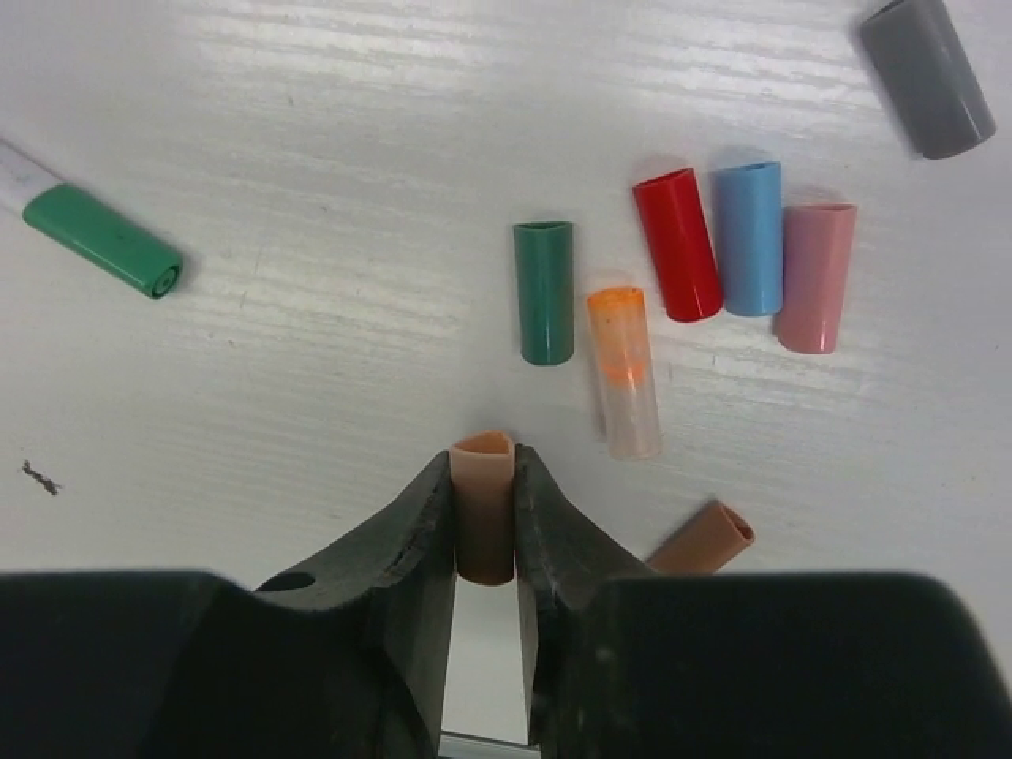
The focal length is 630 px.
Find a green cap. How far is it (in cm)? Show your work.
Location: (543, 244)
Opposite edges: (543, 222), (543, 364)
Apparent size = 364 − 222 = 142 px
Physical size ≈ 3.1 cm
Depth = focal length × physical size / apparent size = 630 × 3.1 / 142 = 13.8 cm
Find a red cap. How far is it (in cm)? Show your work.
Location: (669, 204)
Opposite edges: (661, 176), (700, 318)
Apparent size = √((700 − 661)² + (318 − 176)²) = 147 px
Physical size ≈ 3.0 cm
Depth = focal length × physical size / apparent size = 630 × 3.0 / 147 = 12.9 cm
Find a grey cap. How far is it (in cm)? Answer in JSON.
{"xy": [911, 43], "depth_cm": 11.3}
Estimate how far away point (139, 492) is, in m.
0.171
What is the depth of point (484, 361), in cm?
15.0
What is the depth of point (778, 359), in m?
0.144
